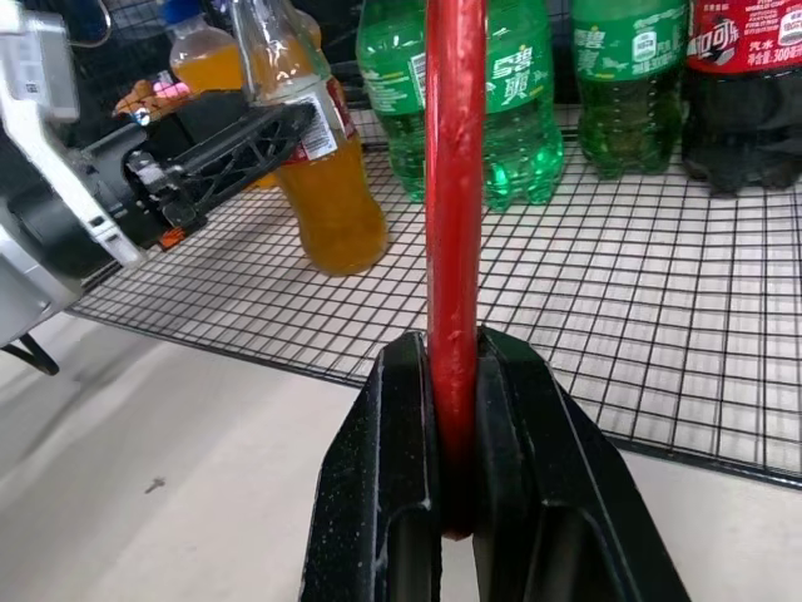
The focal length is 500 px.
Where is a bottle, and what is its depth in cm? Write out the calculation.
Position in the image: (628, 40)
Opposite edges: (580, 89), (678, 89)
Apparent span = 678 - 580 = 98 px
Real span ~ 5.1 cm
Depth = focal length * real span / apparent span = 500 * 5.1 / 98 = 26.0 cm
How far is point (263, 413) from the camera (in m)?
0.235
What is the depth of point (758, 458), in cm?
15.7
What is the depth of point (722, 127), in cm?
24.6
